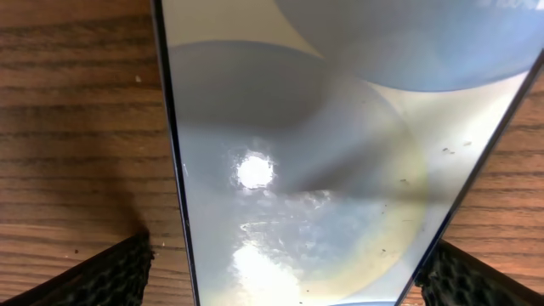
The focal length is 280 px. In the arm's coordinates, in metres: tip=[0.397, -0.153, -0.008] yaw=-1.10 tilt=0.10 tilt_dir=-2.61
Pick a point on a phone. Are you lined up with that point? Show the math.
Phone: at (323, 153)
Spot straight below the gripper: (270, 251)
Gap right in the picture ~ 0.014 m
Gap up in the picture ~ 0.040 m
Picture right, in the arm's axes = (cos(yaw), sin(yaw)) = (cos(-1.10), sin(-1.10)) = (0.454, -0.891)
Picture up, in the arm's axes = (-sin(yaw), cos(yaw)) = (0.891, 0.454)
Move = gap right * picture right + gap up * picture up = 0.014 * (0.454, -0.891) + 0.040 * (0.891, 0.454) = (0.042, 0.006) m
Goal = tip + move = (0.397, -0.153) + (0.042, 0.006) = (0.439, -0.147) m
Length of the move = sqrt(0.042**2 + 0.006**2) = 0.042 m
Lined up (within 0.02 m)? 0.042 >= 0.02, so no
